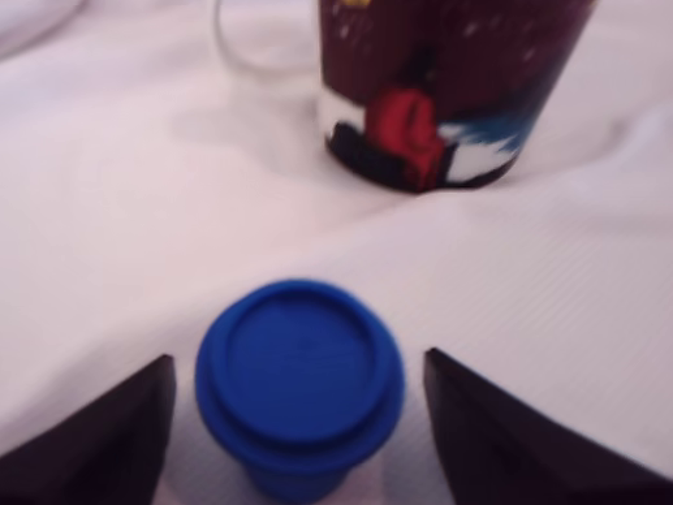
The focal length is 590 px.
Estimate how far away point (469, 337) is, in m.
0.147
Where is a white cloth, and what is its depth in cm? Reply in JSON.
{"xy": [47, 247], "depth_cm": 16.7}
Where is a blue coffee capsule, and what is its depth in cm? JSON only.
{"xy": [298, 380], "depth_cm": 10.1}
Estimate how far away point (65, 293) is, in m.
0.156
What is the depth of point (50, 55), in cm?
22.2
